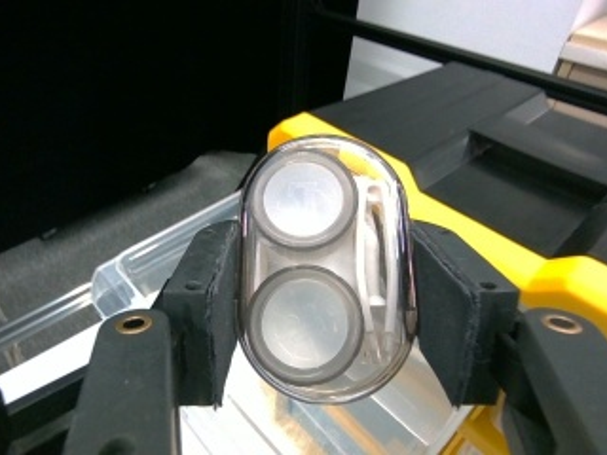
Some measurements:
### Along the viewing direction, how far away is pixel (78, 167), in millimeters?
Estimated at 1292mm.

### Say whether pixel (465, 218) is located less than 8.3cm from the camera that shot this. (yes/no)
no

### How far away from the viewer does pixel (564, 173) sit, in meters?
Around 0.168m.

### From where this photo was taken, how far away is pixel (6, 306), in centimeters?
Approximately 127.1cm.

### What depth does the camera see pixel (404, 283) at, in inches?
About 3.5in.

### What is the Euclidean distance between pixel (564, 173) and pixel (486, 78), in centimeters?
About 10.4cm, straight-line.

